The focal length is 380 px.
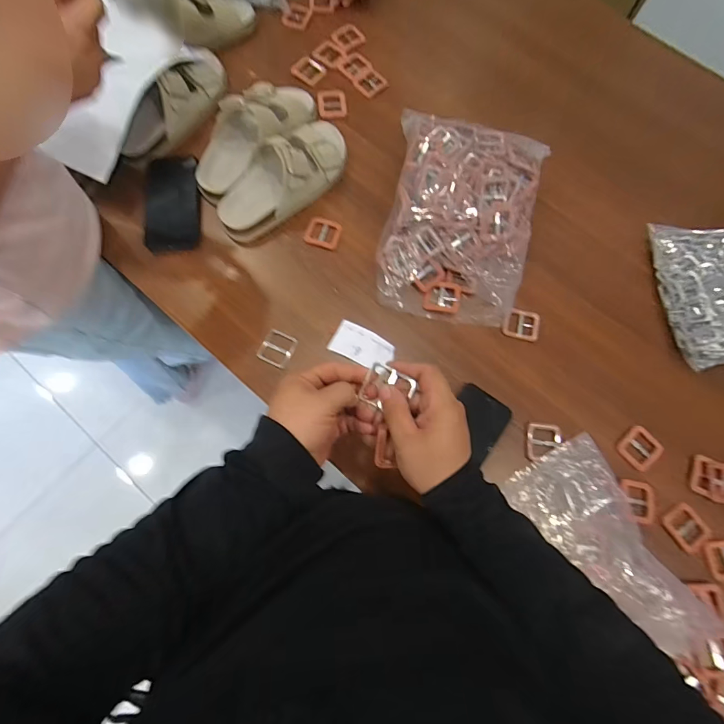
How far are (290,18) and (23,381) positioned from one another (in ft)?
4.124

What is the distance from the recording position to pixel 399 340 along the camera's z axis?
1.824 feet

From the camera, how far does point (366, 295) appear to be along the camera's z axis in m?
0.571

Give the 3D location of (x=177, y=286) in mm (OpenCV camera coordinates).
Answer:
(-271, -112, 560)

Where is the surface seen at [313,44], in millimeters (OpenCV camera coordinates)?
(-88, -580, 695)

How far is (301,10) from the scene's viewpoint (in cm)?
69.7

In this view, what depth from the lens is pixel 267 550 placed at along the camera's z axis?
299 mm

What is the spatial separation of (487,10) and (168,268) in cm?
76.3

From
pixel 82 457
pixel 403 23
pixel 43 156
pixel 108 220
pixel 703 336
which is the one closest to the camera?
pixel 43 156

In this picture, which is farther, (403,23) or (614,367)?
(403,23)

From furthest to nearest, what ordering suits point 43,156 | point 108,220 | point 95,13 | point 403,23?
point 403,23
point 108,220
point 43,156
point 95,13

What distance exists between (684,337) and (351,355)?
47.2 centimetres

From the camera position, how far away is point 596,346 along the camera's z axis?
0.562 m

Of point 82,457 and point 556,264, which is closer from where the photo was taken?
point 556,264

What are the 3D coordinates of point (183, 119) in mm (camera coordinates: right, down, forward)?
(-284, -386, 608)

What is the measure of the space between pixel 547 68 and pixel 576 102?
8.8 centimetres

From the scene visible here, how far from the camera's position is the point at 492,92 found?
2.367 feet

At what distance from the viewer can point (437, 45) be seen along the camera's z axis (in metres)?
0.725

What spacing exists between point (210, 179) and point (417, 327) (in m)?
0.388

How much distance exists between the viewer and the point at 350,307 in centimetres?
56.7

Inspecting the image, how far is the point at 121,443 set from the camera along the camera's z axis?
117.9cm

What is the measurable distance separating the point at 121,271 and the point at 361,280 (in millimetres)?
356

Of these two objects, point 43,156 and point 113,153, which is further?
point 113,153
